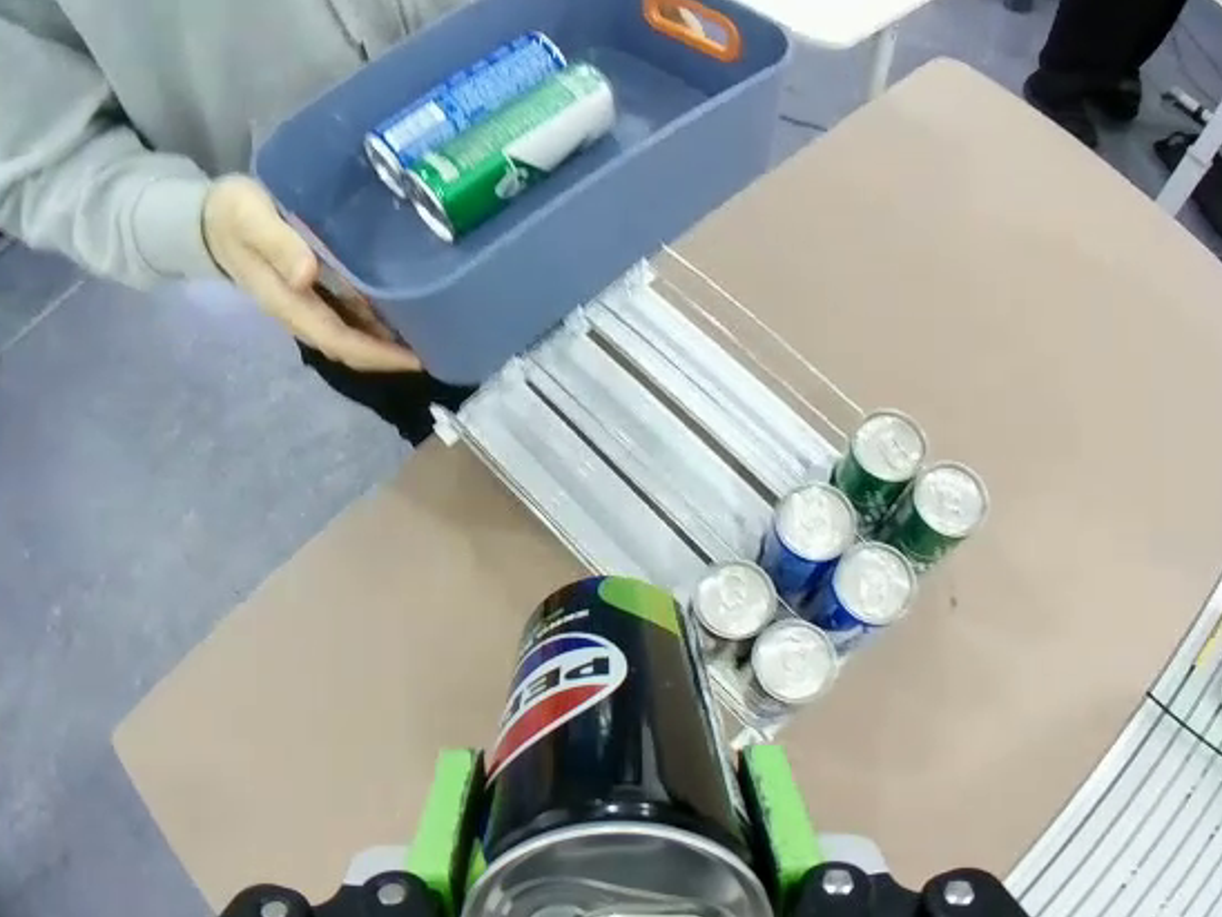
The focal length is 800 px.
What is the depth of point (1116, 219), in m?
0.722
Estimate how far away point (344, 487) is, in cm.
165.0
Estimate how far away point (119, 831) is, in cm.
141.7
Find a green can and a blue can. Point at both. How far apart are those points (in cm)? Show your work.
Green can: at (937, 514), depth ≈ 48.9 cm
Blue can: at (815, 520), depth ≈ 49.2 cm
Offset in the image plane ≈ 8.3 cm
Depth offset = 49.2 - 48.9 = 0.3 cm
Straight-line distance = √(offset in the image plane² + depth offset²) = √(8.3² + 0.3²) = 8.3 cm
